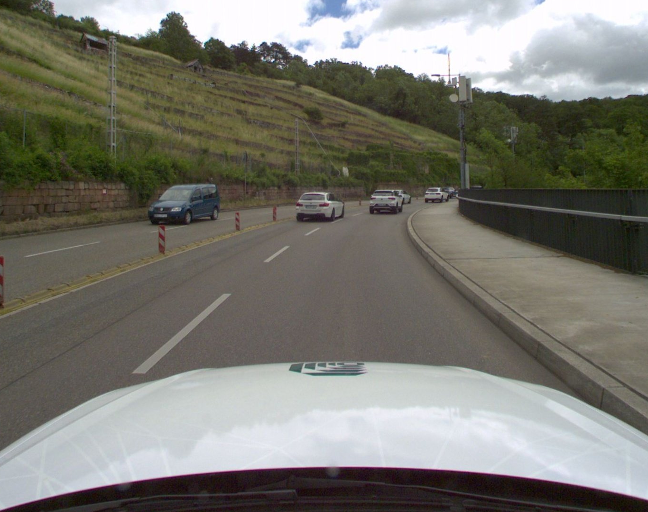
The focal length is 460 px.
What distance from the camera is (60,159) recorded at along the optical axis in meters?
17.3

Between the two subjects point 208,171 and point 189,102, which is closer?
point 208,171

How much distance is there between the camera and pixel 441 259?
9.16 meters

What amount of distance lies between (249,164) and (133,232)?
79.5 ft

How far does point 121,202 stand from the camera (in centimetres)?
2156

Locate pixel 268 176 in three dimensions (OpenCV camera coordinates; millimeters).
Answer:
(-5009, -7044, 40462)

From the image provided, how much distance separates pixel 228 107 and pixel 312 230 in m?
55.5

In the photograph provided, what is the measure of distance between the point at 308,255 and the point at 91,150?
1436 centimetres

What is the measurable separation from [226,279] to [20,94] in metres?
24.6

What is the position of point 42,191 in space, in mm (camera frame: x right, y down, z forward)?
(-10204, -2307, 16437)

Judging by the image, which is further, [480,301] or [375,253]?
[375,253]

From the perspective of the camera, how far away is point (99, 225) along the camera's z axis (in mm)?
18664

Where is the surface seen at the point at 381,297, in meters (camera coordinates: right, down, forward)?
(0.83, 0.57, 6.88)

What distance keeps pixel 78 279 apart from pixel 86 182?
1254 cm

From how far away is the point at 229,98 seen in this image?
2865 inches

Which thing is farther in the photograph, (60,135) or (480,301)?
(60,135)

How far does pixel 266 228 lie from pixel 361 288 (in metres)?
11.4

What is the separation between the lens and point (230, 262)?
10.2 m

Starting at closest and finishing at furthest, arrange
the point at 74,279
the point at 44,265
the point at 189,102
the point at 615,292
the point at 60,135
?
the point at 615,292 < the point at 74,279 < the point at 44,265 < the point at 60,135 < the point at 189,102

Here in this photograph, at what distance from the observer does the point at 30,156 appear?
52.0ft

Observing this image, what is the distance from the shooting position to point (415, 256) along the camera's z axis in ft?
35.6

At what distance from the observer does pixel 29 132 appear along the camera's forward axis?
17.0 metres

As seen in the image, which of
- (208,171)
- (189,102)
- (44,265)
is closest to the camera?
(44,265)
